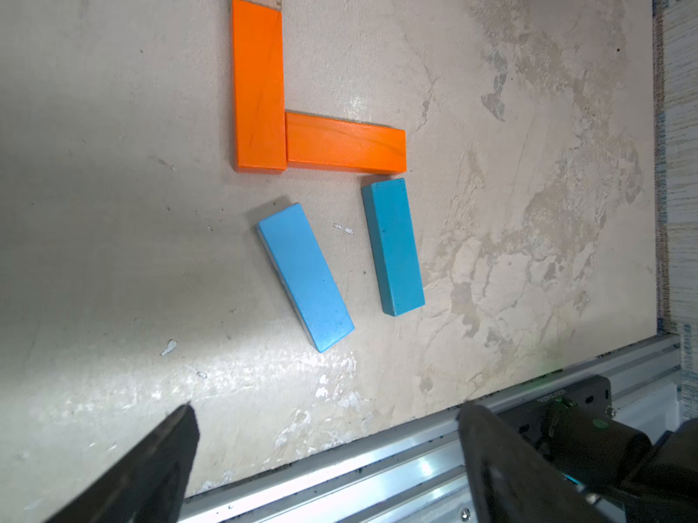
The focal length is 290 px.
tool tip to the orange block near x=330, y=144	5.7 in
the blue block near x=286, y=233 axial distance ahead of gripper	3.8 in
sideways move to the blue block near x=286, y=233	left 1.2 in
